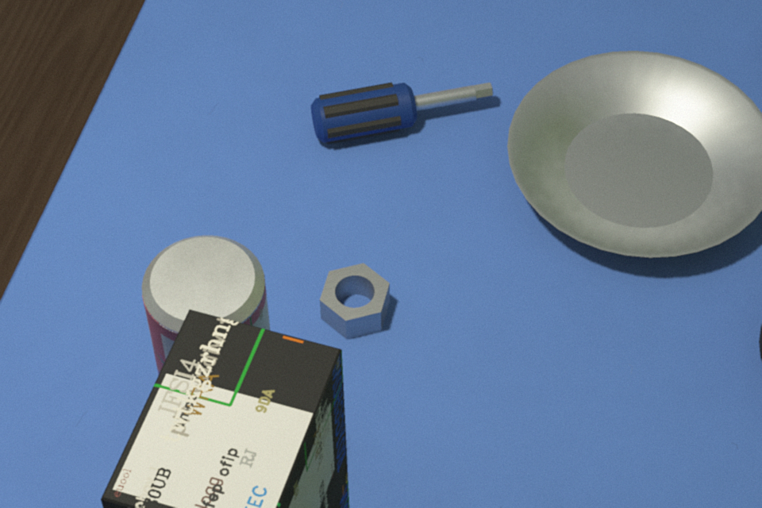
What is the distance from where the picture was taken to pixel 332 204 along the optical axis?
931mm

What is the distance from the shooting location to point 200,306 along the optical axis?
729 mm

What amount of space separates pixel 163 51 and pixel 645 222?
29.7cm

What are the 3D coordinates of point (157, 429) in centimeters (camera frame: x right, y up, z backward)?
(-8.5, -6.7, -65.4)

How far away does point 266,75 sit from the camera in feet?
3.242

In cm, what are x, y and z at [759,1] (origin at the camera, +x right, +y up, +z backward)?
(22.4, 14.9, -102.0)

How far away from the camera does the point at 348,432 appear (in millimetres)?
846

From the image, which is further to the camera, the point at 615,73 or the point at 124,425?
the point at 615,73

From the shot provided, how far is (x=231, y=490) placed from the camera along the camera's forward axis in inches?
25.12

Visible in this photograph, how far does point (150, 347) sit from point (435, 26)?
0.270m

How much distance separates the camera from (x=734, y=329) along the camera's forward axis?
88.1cm

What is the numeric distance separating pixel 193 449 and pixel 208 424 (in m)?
0.012

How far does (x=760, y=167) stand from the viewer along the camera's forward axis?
922 millimetres

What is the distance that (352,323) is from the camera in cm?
86.9

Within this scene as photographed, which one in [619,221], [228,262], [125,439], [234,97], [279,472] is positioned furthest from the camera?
[234,97]

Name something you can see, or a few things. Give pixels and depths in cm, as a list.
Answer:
- nut (355,285): 88.9 cm
- plate (639,153): 94.6 cm

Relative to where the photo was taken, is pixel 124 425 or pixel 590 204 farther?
pixel 590 204

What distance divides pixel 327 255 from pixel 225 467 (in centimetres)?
28.0
